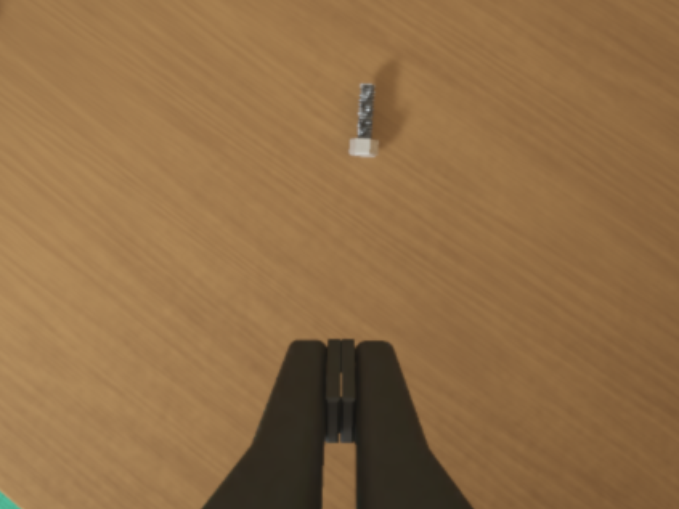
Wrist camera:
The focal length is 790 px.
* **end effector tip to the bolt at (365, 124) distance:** 12.1 centimetres.
